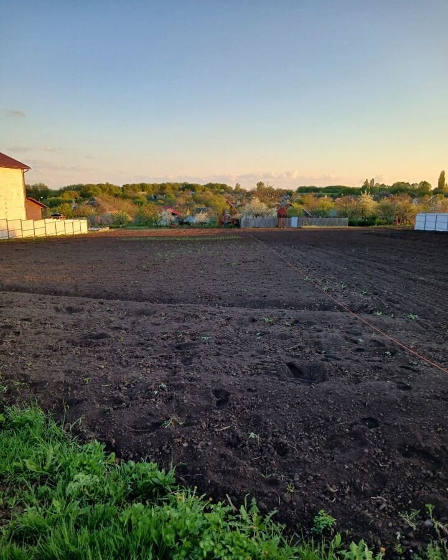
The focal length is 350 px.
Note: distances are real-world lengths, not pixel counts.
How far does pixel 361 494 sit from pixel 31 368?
3808 millimetres

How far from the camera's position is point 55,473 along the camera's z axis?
2.66 meters

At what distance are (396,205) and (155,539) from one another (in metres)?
52.2

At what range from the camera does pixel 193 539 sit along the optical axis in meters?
1.99

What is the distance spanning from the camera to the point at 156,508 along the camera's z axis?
2.26 meters

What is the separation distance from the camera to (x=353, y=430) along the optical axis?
3150 millimetres

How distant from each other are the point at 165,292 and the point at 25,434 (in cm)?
581

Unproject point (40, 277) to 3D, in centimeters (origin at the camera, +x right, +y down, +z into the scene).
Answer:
(-565, -9, 1085)

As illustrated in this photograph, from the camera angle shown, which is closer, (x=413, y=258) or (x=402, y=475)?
(x=402, y=475)

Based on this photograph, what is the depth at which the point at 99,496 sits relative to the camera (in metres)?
2.41

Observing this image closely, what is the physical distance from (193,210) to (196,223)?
12.5 metres

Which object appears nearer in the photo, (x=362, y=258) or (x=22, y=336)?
(x=22, y=336)

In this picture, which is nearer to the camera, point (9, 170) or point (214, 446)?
point (214, 446)

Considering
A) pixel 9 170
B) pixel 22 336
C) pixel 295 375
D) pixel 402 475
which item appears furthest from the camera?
pixel 9 170

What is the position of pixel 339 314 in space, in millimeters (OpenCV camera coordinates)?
(2228, 667, 6812)

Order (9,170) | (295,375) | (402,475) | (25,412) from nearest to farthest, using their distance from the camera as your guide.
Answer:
1. (402,475)
2. (25,412)
3. (295,375)
4. (9,170)

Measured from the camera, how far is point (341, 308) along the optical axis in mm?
7340

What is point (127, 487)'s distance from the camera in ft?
8.10

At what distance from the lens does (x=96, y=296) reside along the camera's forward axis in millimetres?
8492

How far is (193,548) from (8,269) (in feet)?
43.1

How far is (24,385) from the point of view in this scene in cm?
387

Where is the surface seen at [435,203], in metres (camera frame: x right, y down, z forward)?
(30.00, -10.91, 50.12)

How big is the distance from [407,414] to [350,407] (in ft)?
1.73
